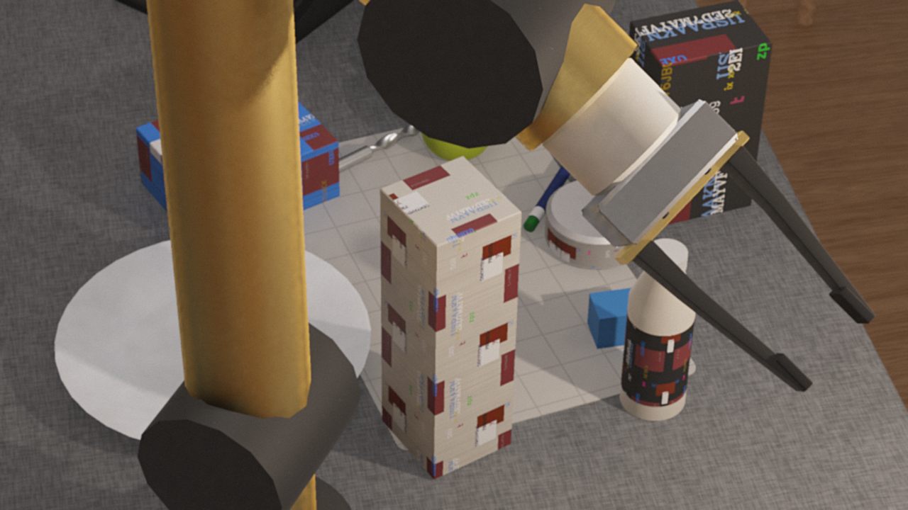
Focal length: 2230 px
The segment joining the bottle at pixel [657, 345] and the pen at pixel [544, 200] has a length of 27cm.
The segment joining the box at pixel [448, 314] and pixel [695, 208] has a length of 40cm.
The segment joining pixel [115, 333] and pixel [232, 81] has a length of 55cm.
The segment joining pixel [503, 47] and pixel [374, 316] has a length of 66cm.
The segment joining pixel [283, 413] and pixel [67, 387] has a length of 31cm.
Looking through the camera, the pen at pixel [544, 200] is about 189cm away.
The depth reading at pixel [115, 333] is 177cm.
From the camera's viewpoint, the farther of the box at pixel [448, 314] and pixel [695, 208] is pixel [695, 208].
